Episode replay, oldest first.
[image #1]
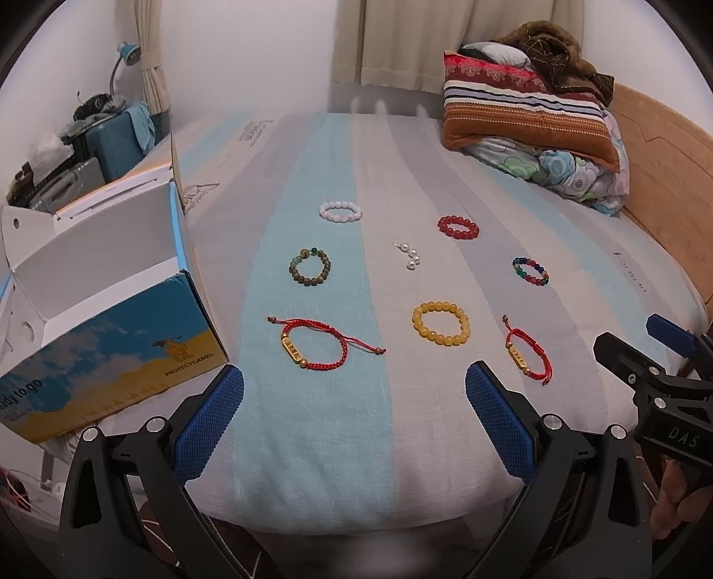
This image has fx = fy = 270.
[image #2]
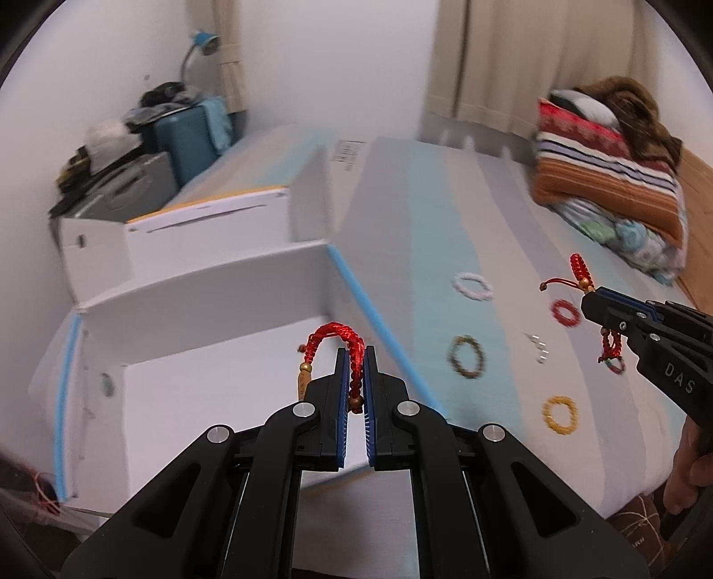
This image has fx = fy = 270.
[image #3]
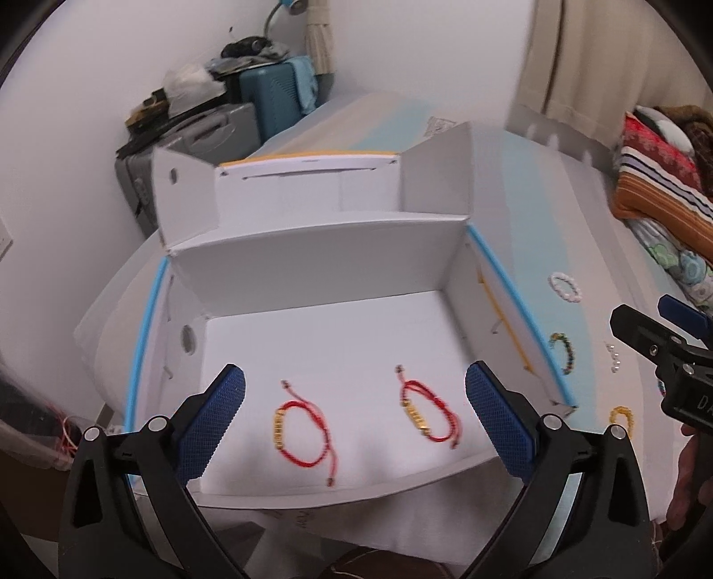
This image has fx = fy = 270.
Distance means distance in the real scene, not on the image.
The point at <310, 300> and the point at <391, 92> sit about 1204 millimetres from each other.
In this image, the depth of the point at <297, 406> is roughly 267 millimetres.
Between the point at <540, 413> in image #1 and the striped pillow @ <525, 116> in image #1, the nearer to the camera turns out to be the point at <540, 413> in image #1.
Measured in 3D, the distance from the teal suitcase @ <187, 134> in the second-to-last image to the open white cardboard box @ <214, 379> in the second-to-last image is 978 millimetres.
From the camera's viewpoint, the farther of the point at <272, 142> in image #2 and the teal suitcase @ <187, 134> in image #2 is the point at <272, 142> in image #2.
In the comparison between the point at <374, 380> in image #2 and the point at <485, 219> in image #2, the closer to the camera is the point at <374, 380> in image #2.
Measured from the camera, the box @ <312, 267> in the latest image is 306 millimetres away.
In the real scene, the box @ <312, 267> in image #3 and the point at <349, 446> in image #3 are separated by 196 millimetres, point to point.
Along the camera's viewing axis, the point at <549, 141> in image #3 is 876 millimetres out.
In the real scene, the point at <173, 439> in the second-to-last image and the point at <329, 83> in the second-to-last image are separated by 1364 millimetres, point to point.
